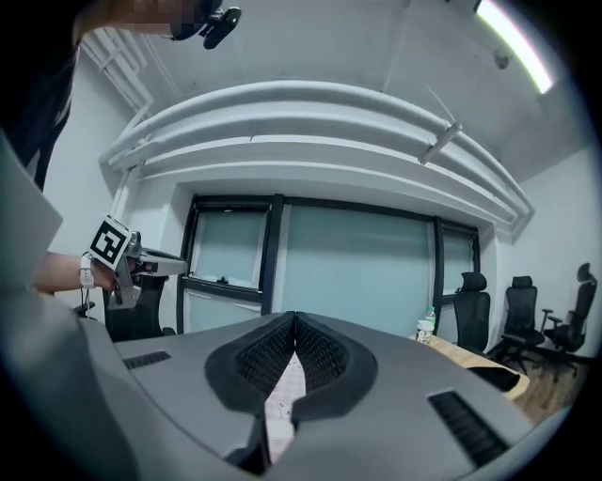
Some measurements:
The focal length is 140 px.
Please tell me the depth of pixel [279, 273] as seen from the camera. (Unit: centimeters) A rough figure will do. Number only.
120
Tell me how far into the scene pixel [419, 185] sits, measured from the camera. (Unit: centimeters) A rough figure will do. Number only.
97
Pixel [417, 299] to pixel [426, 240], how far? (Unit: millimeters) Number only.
623
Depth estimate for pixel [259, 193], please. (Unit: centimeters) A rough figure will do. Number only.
122
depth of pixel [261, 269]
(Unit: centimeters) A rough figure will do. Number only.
116
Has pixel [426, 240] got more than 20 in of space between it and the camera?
Yes
